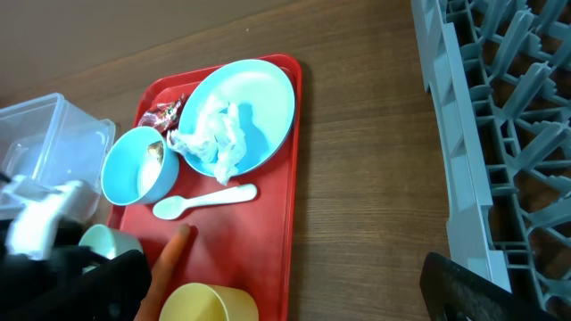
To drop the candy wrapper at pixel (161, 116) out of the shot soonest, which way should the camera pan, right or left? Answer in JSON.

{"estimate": "right"}

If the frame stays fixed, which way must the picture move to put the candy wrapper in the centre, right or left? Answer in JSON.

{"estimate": "right"}

